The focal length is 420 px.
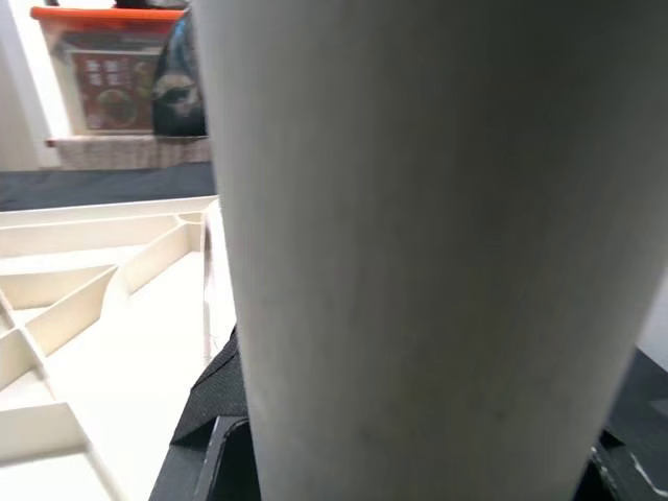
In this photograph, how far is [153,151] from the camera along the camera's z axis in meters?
1.05

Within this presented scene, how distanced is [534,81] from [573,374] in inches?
1.34

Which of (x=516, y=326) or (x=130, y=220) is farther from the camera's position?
(x=130, y=220)

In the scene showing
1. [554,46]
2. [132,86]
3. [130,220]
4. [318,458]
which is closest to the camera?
[554,46]

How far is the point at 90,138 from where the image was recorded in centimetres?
103.0

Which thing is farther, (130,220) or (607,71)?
(130,220)

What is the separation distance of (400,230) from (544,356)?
23 mm

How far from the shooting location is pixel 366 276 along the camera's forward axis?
0.152ft

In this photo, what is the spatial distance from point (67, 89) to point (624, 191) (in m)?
1.24

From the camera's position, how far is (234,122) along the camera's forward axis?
0.155ft

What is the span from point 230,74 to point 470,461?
2.18 inches

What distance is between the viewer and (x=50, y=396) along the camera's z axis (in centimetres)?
25.6

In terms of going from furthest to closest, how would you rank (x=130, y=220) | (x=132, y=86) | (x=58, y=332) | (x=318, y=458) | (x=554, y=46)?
(x=132, y=86), (x=130, y=220), (x=58, y=332), (x=318, y=458), (x=554, y=46)

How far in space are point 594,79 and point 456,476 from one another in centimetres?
5.0

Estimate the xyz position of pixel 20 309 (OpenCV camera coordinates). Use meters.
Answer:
(-0.254, 0.052, 0.341)

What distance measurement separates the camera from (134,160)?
105.0 cm

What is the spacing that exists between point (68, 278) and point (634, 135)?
1.378ft

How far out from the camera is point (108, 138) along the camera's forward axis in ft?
3.40

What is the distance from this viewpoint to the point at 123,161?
41.30 inches

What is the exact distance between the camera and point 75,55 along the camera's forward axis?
980 millimetres

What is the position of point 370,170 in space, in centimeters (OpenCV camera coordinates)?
(0.4, -0.8, 4.3)

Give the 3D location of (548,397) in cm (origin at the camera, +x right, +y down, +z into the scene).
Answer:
(2.6, 1.8, 5.1)

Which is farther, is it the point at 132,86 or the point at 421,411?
the point at 132,86
